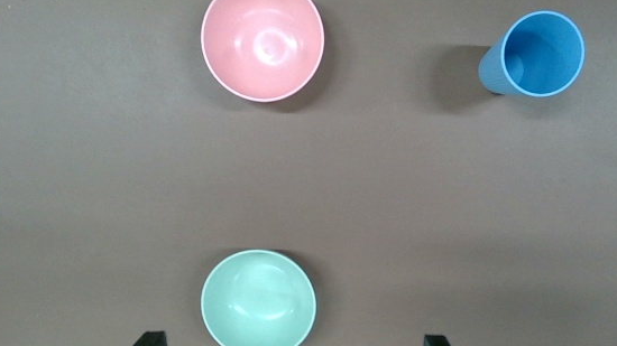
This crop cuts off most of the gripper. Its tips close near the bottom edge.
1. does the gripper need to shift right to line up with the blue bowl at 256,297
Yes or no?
No
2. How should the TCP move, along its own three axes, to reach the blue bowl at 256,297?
Left by 7.7cm; down by 12.5cm; forward by 37.5cm
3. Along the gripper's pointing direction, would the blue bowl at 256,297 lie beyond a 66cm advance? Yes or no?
No
